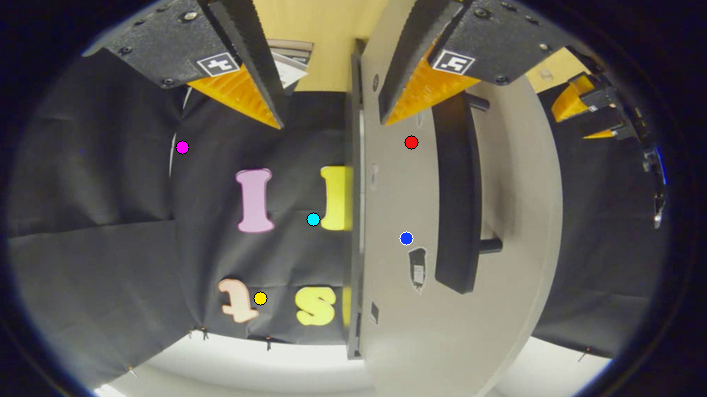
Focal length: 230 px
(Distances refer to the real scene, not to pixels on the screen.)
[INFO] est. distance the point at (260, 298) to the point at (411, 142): 38.0 inches
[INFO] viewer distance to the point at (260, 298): 33.5 inches
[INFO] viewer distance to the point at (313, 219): 36.6 inches
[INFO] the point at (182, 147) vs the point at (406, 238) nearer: The point at (406, 238)
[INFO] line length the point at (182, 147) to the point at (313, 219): 28.9 inches
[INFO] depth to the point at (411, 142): 10.6 inches
